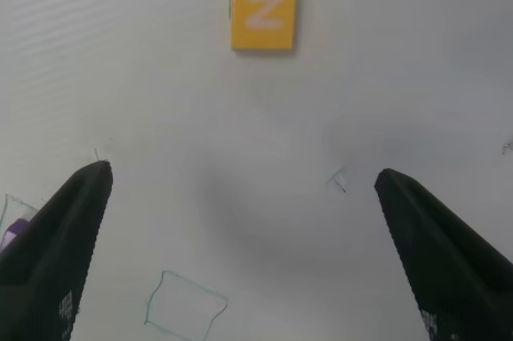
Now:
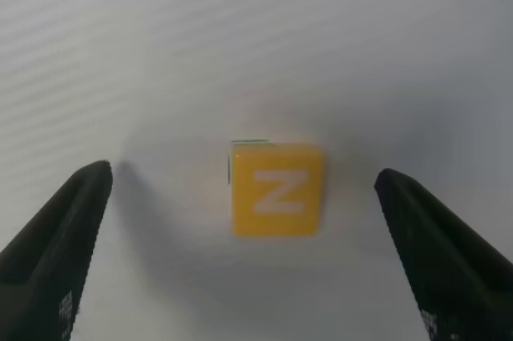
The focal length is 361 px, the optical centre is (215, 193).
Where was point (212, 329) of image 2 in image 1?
[215, 146]
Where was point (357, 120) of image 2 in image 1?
out of view
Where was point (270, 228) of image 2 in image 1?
[259, 40]
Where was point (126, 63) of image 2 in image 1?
out of view
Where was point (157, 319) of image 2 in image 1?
[174, 136]
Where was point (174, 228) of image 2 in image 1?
[190, 55]
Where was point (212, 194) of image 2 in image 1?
[218, 26]
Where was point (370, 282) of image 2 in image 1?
[334, 105]
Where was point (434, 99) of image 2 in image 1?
out of view
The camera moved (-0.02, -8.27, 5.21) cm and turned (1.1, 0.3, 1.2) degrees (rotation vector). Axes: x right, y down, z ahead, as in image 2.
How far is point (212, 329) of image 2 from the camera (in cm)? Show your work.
In image 1: (215, 146)
Lens distortion: small
Corrected for the turn = (215, 146) rotated by (-1.1, -0.3, -1.2) degrees = (212, 153)
Disparity in y = 153 − 329 = -176 px
Pixels from centre = 153 − 193 = -40 px
Depth = (focal length × move down − pixels from centre × move ahead) / disparity = (361 × (-8.27) − (-40) × 5.21) / (-176) = (-2985.47 − (-208.4)) / (-176) = -2777.07 / (-176) = 15.8 cm
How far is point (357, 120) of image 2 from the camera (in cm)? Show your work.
In image 1: out of view, so can't triangulate
Estimated depth ≈ 12.3 cm
